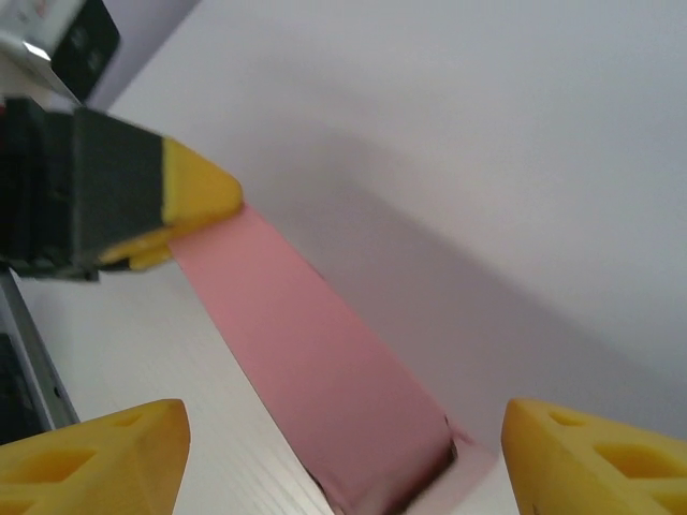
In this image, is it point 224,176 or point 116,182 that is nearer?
point 116,182

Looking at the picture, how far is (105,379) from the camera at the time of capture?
0.33 metres

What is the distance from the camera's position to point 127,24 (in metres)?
0.55

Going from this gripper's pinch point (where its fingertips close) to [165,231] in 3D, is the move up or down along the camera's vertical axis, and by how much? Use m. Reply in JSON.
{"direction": "up", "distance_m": 0.046}

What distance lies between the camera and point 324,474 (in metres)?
0.10

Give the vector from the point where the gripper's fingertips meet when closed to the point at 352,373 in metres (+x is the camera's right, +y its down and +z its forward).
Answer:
(0.001, -0.004, 0.021)

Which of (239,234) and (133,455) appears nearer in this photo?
(133,455)

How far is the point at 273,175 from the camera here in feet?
1.11

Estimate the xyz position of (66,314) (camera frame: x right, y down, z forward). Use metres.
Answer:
(-0.261, 0.054, 0.388)

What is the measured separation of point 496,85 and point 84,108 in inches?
9.51

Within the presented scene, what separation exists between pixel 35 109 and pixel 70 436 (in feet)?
0.46

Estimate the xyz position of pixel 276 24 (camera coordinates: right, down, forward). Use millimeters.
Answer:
(-73, -246, 438)

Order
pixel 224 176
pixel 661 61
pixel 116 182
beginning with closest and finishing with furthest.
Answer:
pixel 116 182
pixel 224 176
pixel 661 61

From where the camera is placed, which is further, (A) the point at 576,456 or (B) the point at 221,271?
(B) the point at 221,271

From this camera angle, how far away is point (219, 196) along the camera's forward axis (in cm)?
17.5

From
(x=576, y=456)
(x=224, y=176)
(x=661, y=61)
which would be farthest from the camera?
(x=661, y=61)

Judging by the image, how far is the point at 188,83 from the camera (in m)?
0.47

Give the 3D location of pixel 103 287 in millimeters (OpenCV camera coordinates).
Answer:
(-220, 27, 378)

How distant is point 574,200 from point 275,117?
25.4 centimetres

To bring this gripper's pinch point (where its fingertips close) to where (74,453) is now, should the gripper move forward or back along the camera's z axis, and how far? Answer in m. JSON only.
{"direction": "back", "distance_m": 0.024}

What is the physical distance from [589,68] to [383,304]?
0.627 ft

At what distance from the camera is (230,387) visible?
0.27 metres

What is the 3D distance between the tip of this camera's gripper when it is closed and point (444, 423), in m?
0.03

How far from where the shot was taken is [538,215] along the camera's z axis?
0.751 ft

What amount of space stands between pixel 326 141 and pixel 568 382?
23.4 cm

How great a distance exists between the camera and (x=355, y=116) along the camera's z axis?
0.33m

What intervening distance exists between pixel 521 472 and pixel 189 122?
43.9 centimetres
